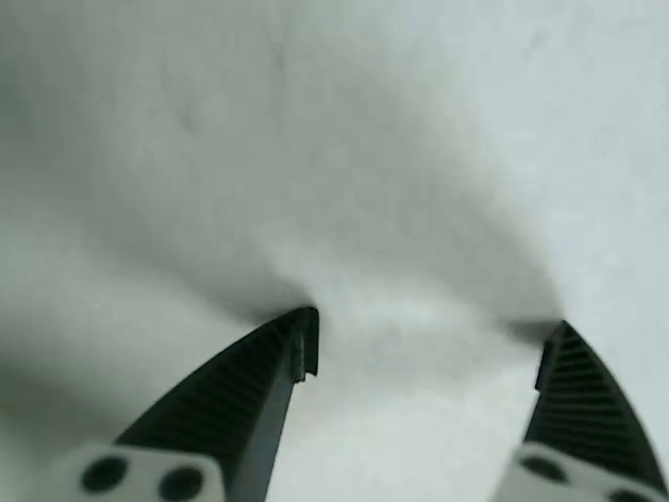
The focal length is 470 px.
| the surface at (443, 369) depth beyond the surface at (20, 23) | 31 mm |
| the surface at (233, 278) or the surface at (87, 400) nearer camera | the surface at (233, 278) |
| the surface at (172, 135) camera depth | 99 mm |
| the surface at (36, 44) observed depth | 92 mm |
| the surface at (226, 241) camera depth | 110 mm |
